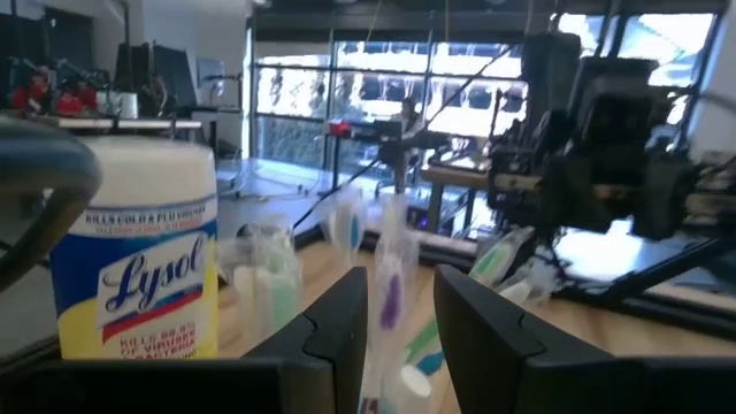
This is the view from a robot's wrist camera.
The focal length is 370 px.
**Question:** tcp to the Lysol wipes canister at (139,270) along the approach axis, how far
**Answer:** 11.5 cm

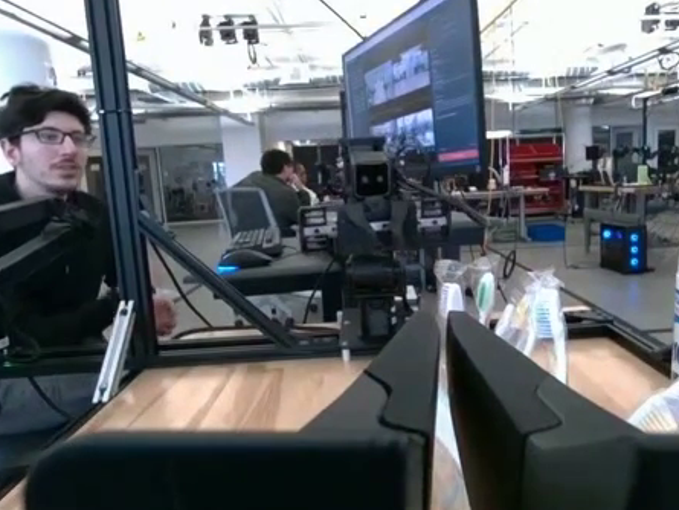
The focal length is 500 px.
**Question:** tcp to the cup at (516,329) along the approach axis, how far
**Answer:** 25.1 cm

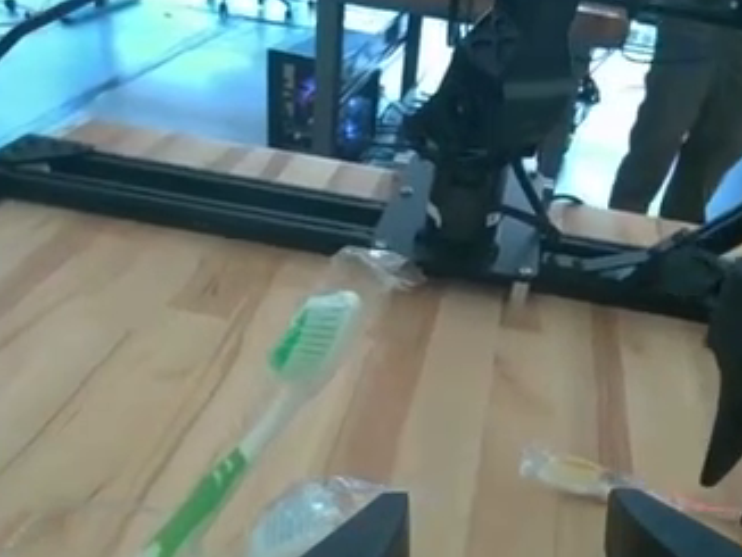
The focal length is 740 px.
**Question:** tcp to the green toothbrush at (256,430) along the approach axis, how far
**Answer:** 11.1 cm

